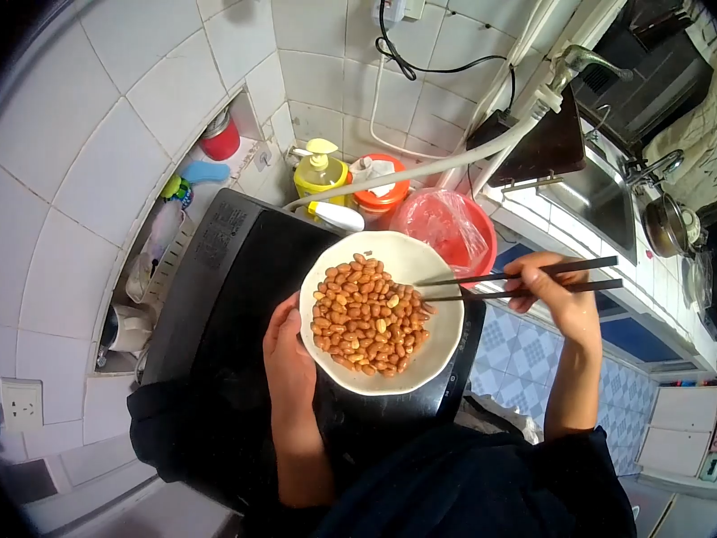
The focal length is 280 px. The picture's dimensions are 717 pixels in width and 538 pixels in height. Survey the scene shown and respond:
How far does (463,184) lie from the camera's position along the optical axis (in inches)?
23.29

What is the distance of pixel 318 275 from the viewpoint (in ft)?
1.074

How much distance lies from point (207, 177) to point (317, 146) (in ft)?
0.879

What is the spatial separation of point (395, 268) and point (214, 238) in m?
0.282

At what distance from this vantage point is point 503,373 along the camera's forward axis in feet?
3.888

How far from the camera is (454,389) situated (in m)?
0.391

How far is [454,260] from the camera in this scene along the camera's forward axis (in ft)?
2.171

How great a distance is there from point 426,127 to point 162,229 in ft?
1.830

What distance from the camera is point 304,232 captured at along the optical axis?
29.40 inches

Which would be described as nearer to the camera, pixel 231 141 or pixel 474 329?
pixel 474 329

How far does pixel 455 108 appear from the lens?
1.388 ft

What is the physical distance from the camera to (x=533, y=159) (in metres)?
0.465

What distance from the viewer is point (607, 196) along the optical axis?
0.707m

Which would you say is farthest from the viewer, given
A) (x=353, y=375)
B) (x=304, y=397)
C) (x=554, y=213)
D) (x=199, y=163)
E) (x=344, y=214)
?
(x=554, y=213)

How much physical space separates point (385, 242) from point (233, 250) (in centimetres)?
23.7

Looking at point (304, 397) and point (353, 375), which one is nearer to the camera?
point (304, 397)

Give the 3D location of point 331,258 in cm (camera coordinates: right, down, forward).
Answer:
(-3.2, -1.3, 33.4)

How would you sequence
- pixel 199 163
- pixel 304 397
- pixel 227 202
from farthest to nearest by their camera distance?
pixel 199 163 > pixel 227 202 > pixel 304 397

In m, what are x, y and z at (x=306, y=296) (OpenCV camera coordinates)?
(-0.060, 0.032, 0.316)

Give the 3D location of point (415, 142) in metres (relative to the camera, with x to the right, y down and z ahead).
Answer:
(0.122, -0.279, 0.555)

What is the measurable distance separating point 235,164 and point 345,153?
29.0cm

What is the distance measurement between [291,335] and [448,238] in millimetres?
466

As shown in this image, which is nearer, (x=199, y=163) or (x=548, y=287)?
(x=548, y=287)
